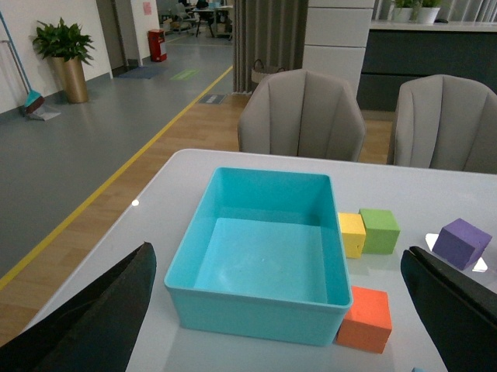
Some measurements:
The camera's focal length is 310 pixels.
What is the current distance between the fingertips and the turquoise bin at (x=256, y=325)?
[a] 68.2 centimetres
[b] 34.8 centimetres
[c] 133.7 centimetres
[b]
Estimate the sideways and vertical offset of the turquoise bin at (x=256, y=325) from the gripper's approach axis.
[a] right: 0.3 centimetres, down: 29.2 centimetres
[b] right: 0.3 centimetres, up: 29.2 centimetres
[a]
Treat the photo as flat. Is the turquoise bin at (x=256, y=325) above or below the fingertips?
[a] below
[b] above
[a]
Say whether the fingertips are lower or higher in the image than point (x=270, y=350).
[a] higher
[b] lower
[a]
